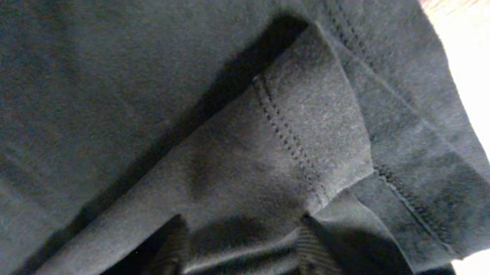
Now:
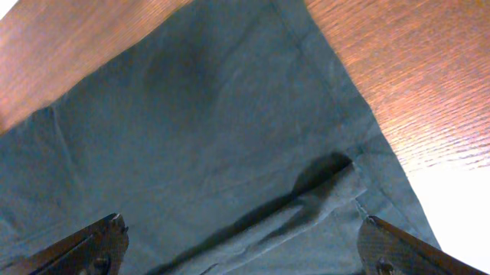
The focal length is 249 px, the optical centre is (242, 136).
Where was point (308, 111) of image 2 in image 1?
out of view
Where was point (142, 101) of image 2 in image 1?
out of view
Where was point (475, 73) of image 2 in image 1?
out of view
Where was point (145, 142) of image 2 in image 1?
out of view
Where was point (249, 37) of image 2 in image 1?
out of view
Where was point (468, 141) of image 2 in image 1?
out of view
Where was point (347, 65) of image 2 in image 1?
out of view
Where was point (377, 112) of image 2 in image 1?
out of view
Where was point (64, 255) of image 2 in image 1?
on the gripper
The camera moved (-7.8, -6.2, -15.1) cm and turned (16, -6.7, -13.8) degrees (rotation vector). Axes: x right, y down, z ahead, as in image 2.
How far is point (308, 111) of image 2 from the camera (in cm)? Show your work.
Match in image 1: out of view, so can't triangulate
Estimated depth ≈ 24.3 cm
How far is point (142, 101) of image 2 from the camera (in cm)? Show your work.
Match in image 1: out of view, so can't triangulate
Estimated depth ≈ 29.2 cm
